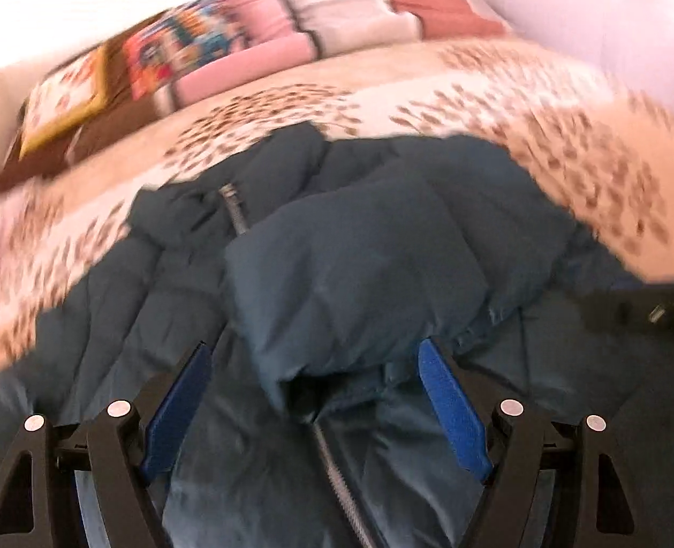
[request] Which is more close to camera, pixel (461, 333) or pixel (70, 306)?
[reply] pixel (461, 333)
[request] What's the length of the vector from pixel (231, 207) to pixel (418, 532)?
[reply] about 32.0 cm
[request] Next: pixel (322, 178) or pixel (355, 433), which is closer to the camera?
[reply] pixel (355, 433)
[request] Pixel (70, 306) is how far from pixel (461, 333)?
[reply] about 36.7 cm
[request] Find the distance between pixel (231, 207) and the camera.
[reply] about 32.2 cm
